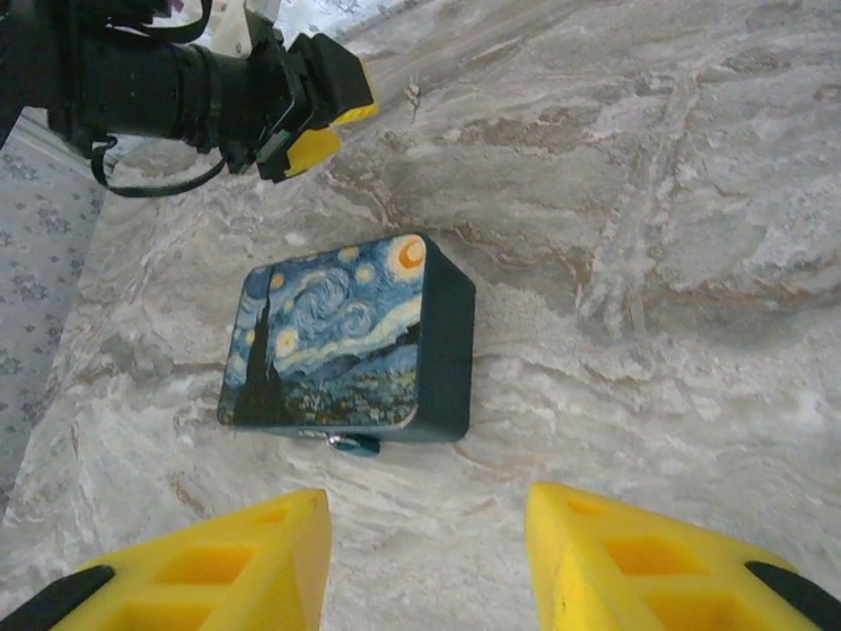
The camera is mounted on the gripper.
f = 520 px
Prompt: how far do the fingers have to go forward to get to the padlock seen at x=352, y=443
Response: Roughly 22.0 centimetres.

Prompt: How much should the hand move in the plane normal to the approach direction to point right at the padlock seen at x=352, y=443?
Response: It's 4.9 centimetres to the left and 16.4 centimetres down in the gripper's frame.

